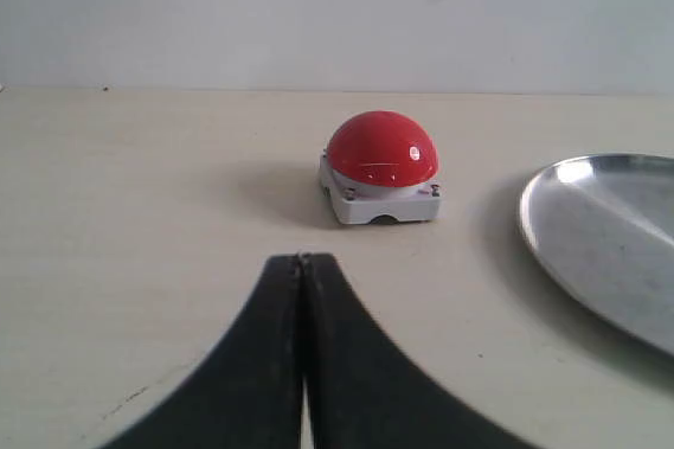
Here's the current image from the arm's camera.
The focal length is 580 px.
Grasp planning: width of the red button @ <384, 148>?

roughly 4.0 inches

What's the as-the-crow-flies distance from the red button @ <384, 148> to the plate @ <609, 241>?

7.3 inches

